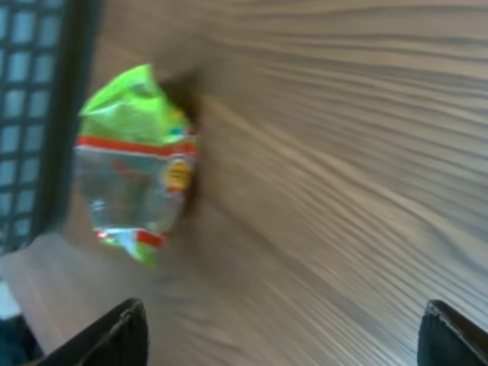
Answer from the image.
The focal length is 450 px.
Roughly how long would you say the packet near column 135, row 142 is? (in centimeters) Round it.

13 cm

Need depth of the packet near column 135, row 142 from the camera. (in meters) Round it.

0.35 m

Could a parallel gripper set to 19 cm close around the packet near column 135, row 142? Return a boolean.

True

